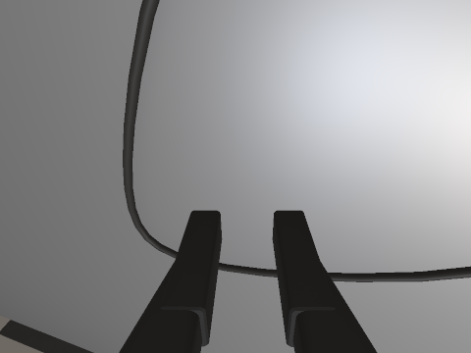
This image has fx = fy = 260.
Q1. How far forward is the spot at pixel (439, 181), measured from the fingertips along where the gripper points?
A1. 2.2cm

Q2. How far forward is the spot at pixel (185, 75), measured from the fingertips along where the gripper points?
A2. 4.3cm

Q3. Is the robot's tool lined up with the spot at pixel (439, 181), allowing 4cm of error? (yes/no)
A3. no

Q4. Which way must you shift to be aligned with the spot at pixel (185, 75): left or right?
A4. left

